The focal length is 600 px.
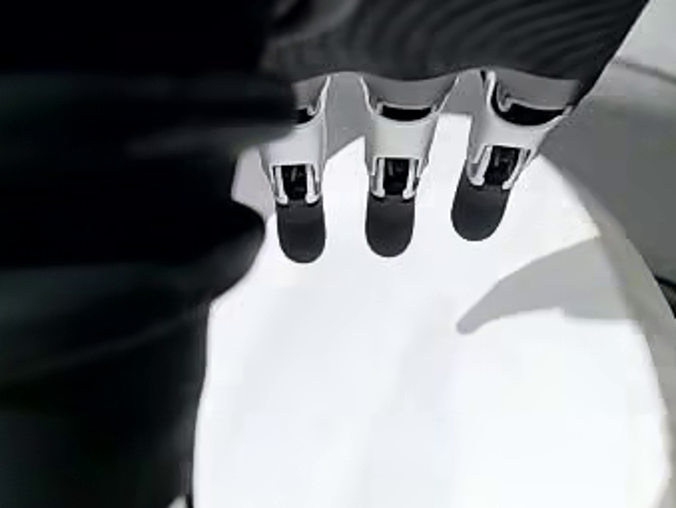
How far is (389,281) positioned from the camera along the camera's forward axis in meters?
0.29

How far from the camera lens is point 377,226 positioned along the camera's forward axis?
0.17 meters

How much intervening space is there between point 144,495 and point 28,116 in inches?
1.59

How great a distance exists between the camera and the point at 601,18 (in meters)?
0.08

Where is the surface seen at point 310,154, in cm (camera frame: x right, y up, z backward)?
(-0.6, 2.1, -13.2)

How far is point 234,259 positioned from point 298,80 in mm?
30

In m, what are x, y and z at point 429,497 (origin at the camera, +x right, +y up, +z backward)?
(0.036, -0.096, -0.232)

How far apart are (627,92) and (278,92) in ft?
0.82

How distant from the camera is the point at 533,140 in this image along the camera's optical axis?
0.12m

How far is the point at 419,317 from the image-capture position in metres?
0.27

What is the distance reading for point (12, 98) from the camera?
0.04 meters

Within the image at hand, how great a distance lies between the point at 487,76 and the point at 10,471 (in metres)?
0.09

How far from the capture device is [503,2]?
0.235ft

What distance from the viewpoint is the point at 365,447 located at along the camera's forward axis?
273mm

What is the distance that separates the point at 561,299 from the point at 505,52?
5.35 inches

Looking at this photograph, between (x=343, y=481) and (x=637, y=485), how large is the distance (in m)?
0.15

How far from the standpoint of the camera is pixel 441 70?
0.08 meters

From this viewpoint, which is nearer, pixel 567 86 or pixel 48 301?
pixel 48 301

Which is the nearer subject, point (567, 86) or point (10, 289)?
point (10, 289)

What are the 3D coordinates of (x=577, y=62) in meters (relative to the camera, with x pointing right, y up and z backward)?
(0.033, 0.027, -0.085)
